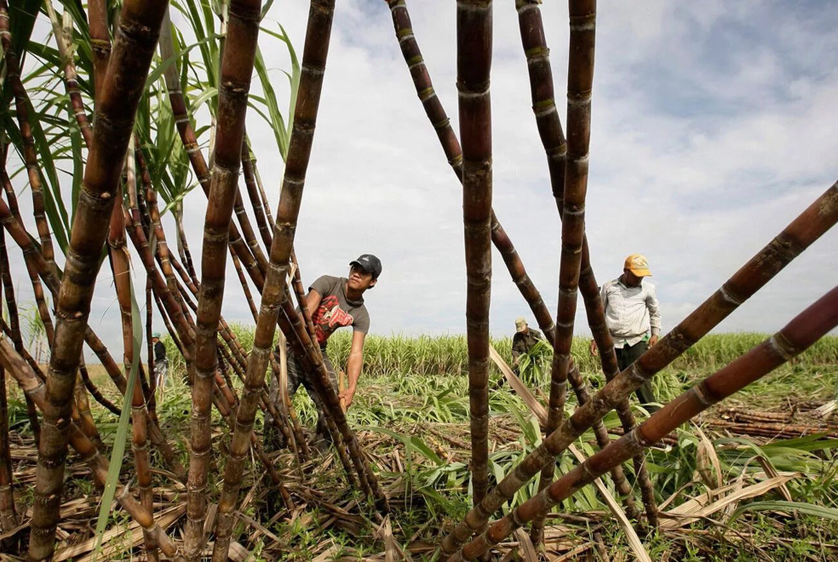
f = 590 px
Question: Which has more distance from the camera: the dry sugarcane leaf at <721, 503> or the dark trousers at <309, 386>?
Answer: the dark trousers

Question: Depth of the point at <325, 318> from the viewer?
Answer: 445 cm

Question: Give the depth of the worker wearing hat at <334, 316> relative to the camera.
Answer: 445 cm

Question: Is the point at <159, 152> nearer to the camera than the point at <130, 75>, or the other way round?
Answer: the point at <130, 75>

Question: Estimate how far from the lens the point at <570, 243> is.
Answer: 154 cm

